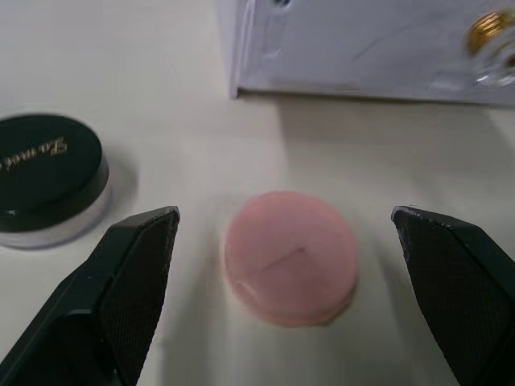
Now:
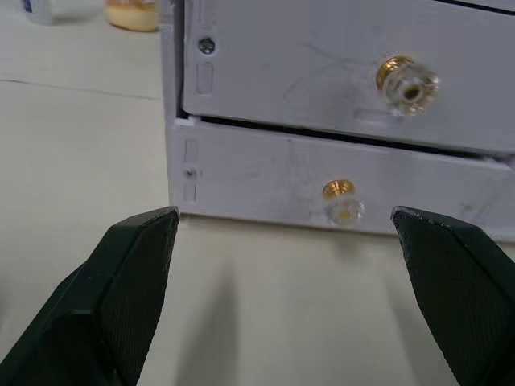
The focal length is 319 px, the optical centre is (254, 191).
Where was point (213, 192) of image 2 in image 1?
[257, 77]
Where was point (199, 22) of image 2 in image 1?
out of view
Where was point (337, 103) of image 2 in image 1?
out of view
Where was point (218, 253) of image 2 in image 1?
[266, 125]
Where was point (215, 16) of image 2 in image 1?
out of view
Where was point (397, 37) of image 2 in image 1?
out of view
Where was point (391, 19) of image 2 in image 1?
out of view
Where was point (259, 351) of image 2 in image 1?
[315, 180]
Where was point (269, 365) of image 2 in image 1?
[325, 187]
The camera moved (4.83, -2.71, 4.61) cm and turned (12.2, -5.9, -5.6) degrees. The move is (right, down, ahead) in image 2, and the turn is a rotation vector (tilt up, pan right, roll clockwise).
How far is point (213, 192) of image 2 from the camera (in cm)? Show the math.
In image 1: (257, 77)
Lens distortion: small
Corrected for the turn = (257, 77) rotated by (-12.2, 5.9, 5.6) degrees = (297, 151)
Shift in x = 297 - 213 = 84 px
Pixels from centre = 297 - 254 = 43 px
Depth = (focal length · move right - pixels from centre · move ahead) / shift = (319 · 4.83 - 43 · 4.61) / 84 = (1540.77 - 198.23) / 84 = 1342.54 / 84 = 16.0 cm
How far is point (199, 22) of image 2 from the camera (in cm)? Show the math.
In image 1: out of view, so can't triangulate
Estimated depth ≈ 11.1 cm
